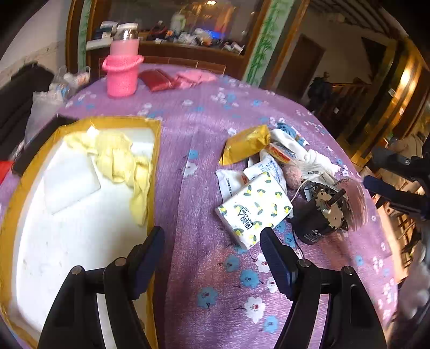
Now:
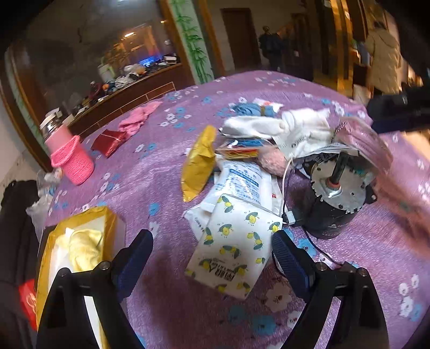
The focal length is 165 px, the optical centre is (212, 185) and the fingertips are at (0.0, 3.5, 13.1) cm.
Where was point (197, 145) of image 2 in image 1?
[256, 131]
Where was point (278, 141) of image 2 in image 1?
[300, 165]
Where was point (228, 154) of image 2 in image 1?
[271, 151]
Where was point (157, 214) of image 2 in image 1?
[198, 159]
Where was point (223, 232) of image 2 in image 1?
[259, 193]
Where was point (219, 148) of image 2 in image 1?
[271, 144]
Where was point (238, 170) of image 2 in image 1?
[274, 165]
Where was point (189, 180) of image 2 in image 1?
[233, 151]
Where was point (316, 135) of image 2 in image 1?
[325, 177]
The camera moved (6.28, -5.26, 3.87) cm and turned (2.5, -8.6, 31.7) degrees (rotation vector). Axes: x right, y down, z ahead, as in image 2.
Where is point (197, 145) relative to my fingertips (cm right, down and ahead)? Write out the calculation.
Match in image 1: (256, 131)
Lens distortion: small
With the camera's turn undone = (256, 131) rotated by (-2.5, 8.6, -31.7) degrees = (247, 115)
Disparity in x = 247 − 197 = 50 px
Pixels from centre = 247 − 212 = 35 px
Depth = (focal length × move right − pixels from centre × move ahead) ÷ disparity = (165 × 6.28 − 35 × 3.87) ÷ 50 = (1036.2 − 135.45) ÷ 50 = 900.75 ÷ 50 = 18.0 cm
Right of the camera = (x − centre x) × depth ÷ focal length = (197 − 212) × 18.0 ÷ 165 = -1.6 cm
Down from the camera = (y − centre y) × depth ÷ focal length = (145 − 185) × 18.0 ÷ 165 = -4.4 cm
Offset = (right, down, depth) − fingertips = (-1.6, -4.4, 18.0) − (0.0, 3.5, 13.1) = (-1.6, -7.9, 4.9) cm
Between the fingers? no
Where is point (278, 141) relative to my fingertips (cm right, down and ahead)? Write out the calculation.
Match in image 1: (300, 165)
Lens distortion: too large to triangulate
Depth by eye ≈ 20.7 cm
Right of the camera ≈ 9.1 cm
Down from the camera ≈ -6.0 cm
Offset = (right, down, depth) − fingertips = (9.1, -6.0, 20.7) − (0.0, 3.5, 13.1) = (9.1, -9.5, 7.6) cm
Between the fingers? no
